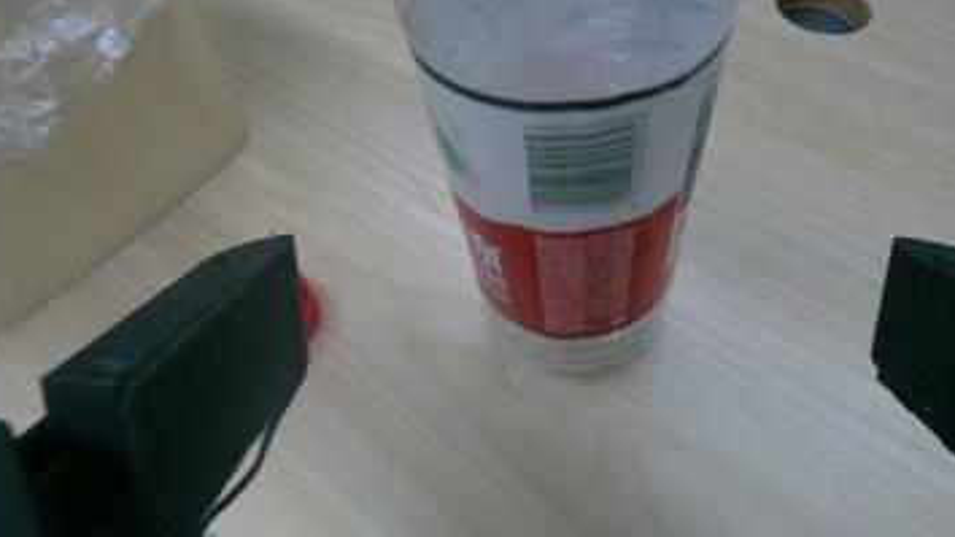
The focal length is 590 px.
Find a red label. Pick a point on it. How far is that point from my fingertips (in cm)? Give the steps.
Where the fingertips would meet: pixel (579, 247), depth ≈ 11.2 cm
Red label: pixel (575, 284), depth ≈ 14.4 cm
Ahead = object depth − fingertip depth = 14.4 − 11.2 = 3.2 cm
Right of the fingertips ≈ 0.2 cm
Down from the fingertips ≈ 1.1 cm
Distance = √(ahead² + right² + down²) = √(3.2² + 0.2² + 1.1²) = 3.4 cm
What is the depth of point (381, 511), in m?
0.175
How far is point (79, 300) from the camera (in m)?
0.221
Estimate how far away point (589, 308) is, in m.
0.153
